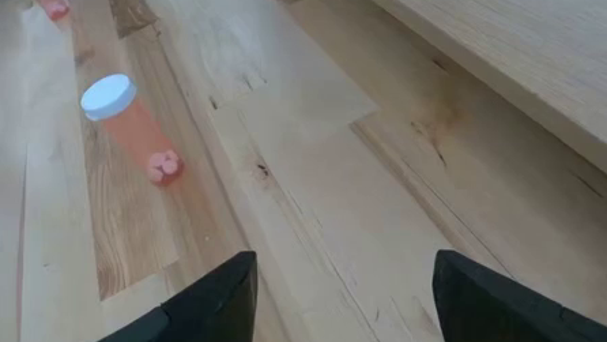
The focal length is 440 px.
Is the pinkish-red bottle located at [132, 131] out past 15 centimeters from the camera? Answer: yes
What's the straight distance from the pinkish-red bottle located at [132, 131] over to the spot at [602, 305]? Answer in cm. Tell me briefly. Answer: Somewhere around 22.5 centimeters.
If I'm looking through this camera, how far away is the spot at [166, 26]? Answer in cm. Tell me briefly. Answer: Looks like 39.3 centimeters.
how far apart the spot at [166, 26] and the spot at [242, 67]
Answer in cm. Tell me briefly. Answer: Roughly 12.0 centimeters in a straight line.
